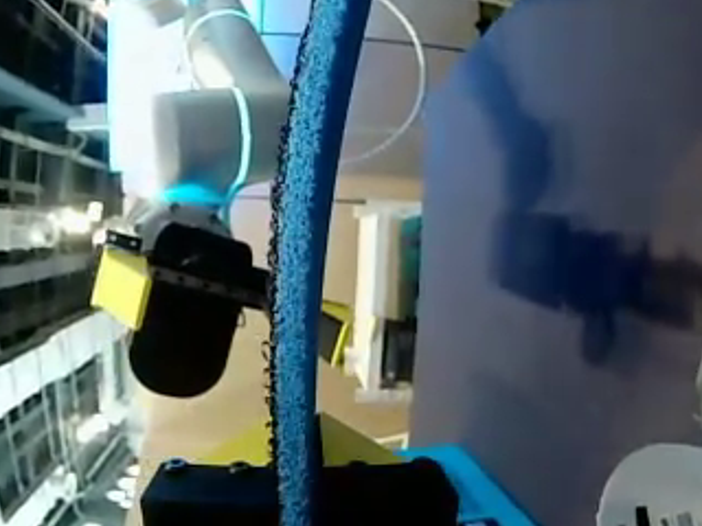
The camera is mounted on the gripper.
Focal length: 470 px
What's farther from the viewpoint: point (606, 312) or point (516, 79)?
point (516, 79)
So how far is point (606, 312) from point (516, 79) (mm)? Digits only.
333
If you measured from the camera, how much farther would point (58, 132) be than point (678, 424) (mm)? Digits only.
5081
Estimate the distance from the camera to point (661, 450). Give it in mm. Digits only.
150
what's the real distance point (661, 450) to point (58, 132)
Give it in mm. Digits only.
6938
Which is nearer to us in this shot, point (176, 189) or point (150, 325)?
point (150, 325)
Can you measure point (176, 189) to point (150, 325) (mm)? Digits only.
174
